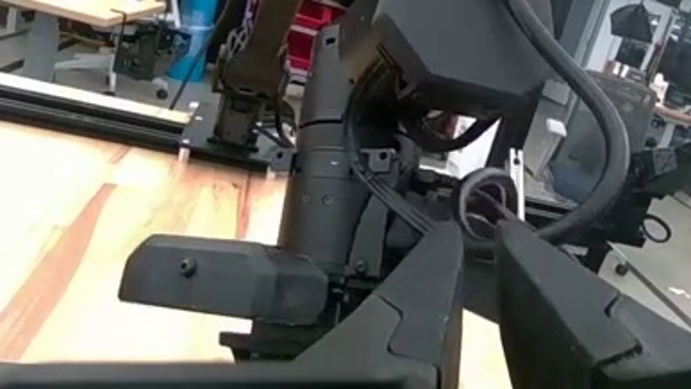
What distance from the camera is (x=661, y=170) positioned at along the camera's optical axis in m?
0.795

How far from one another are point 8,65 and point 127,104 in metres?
2.897

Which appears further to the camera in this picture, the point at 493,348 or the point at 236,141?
the point at 236,141

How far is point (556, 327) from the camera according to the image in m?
0.069

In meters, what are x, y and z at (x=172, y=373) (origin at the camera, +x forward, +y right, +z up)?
(0.038, -0.010, -0.011)

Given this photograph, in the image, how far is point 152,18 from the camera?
2278mm

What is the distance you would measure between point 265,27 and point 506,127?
362mm

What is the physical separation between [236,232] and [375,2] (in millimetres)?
440

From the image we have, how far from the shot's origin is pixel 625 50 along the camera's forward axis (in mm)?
3987

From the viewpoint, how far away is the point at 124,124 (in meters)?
0.763

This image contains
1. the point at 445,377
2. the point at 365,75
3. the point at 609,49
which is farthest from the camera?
the point at 609,49

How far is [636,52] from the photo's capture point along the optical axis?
3.967m

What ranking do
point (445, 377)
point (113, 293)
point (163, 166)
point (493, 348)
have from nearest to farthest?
point (445, 377), point (113, 293), point (493, 348), point (163, 166)

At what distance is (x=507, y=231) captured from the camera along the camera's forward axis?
0.097 m

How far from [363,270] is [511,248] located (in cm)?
14.2

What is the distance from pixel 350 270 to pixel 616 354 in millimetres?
173

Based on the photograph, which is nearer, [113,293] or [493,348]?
[113,293]

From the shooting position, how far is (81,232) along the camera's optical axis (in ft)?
1.742

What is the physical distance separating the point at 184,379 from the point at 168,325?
1.410 feet

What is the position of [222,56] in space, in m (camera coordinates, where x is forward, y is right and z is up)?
(0.706, -0.144, 0.166)

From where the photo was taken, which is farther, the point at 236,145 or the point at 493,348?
the point at 236,145

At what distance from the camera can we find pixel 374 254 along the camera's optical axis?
0.758 feet

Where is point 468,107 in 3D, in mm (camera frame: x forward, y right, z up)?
(188, 41, 29)
